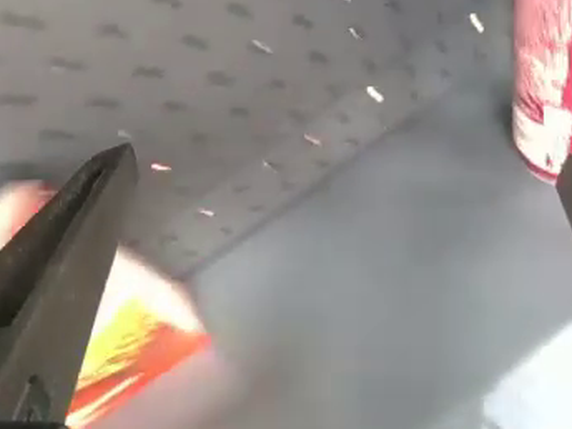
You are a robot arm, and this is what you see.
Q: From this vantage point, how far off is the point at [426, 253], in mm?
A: about 312 millimetres
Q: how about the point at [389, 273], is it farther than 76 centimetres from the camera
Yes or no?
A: no
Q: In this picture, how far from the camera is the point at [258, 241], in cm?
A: about 35.3 centimetres
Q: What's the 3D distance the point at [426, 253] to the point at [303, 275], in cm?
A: about 7.4 centimetres
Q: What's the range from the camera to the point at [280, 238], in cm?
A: about 34.9 centimetres
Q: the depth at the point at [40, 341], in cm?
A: about 8.3 centimetres
